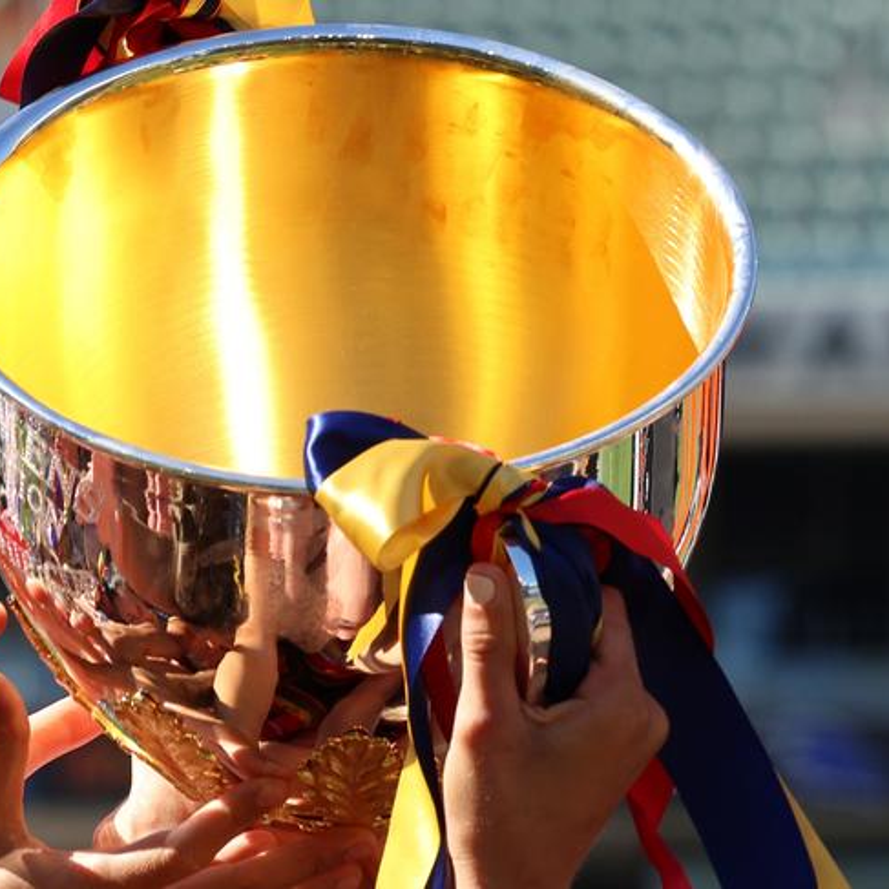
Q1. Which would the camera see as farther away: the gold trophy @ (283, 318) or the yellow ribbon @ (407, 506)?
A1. gold trophy

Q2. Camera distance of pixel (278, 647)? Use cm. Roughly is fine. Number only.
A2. 109

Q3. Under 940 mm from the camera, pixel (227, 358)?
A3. no

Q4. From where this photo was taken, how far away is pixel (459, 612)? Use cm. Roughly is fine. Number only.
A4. 105

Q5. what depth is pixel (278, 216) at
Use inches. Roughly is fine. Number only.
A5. 52

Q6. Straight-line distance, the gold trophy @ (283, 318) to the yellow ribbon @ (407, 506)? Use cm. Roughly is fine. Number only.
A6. 31

